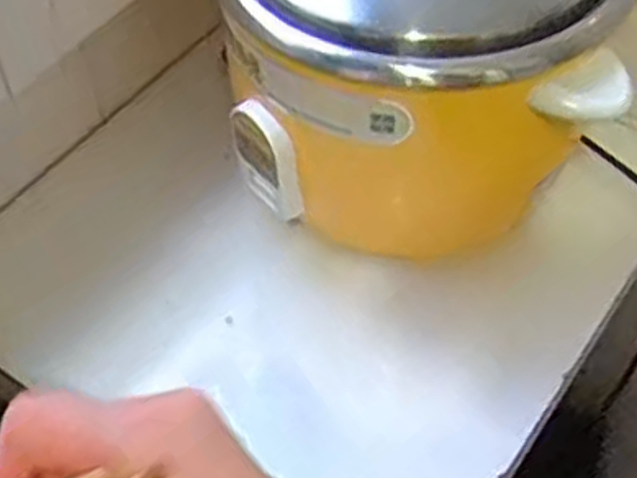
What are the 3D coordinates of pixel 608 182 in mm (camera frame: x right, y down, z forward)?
(251, -49, 832)

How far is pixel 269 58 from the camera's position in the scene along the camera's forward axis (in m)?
0.634

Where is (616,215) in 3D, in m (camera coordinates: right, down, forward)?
(0.258, -0.021, 0.835)

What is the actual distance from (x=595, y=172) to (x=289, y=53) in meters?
0.341

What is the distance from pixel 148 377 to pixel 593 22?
41.3 cm

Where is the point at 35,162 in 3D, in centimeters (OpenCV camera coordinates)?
(-25.0, -6.7, 83.7)

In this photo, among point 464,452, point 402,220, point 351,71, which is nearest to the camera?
point 351,71

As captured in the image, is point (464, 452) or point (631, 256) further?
point (631, 256)

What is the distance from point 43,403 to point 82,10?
44.2cm

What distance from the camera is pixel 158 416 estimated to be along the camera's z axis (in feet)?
0.953

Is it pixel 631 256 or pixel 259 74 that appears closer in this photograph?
pixel 259 74

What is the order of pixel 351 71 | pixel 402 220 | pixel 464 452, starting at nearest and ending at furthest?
pixel 351 71 → pixel 464 452 → pixel 402 220

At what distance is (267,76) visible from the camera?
0.646m

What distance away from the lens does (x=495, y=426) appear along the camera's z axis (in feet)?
2.250

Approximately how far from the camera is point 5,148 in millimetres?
795

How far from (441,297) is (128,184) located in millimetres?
294

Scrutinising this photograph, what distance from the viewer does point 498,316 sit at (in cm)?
84.5

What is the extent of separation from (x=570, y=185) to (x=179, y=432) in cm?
61.6

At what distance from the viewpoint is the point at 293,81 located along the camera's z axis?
0.634 m

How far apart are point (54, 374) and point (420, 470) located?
28.4 cm

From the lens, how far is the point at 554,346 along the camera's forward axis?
84.1cm

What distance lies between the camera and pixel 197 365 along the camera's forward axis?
73.5cm
